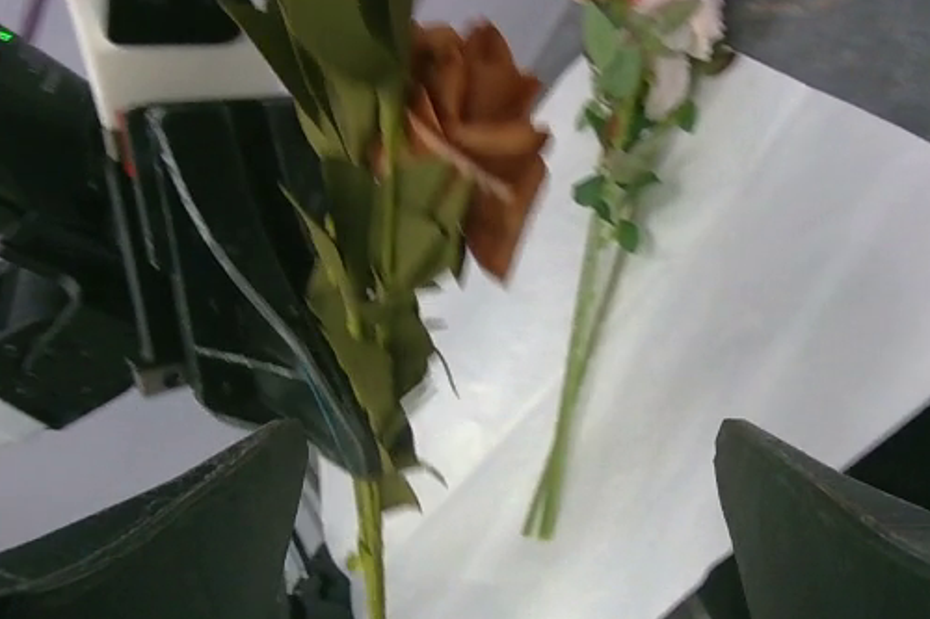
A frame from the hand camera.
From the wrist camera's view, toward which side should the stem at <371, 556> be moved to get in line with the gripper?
right
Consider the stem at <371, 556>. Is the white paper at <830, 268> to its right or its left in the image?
right
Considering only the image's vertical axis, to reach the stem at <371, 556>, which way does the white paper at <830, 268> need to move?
down
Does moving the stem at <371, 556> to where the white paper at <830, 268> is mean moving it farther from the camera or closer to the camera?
farther
